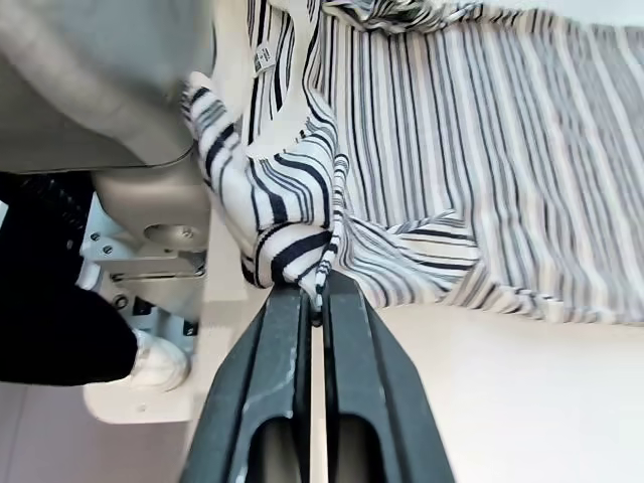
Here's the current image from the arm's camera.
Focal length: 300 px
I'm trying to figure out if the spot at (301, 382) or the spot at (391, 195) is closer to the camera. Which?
the spot at (301, 382)
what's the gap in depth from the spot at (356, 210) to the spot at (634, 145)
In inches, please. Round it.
approximately 2 inches
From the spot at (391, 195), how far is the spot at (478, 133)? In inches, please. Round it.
approximately 4 inches
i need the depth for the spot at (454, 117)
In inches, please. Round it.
approximately 10 inches
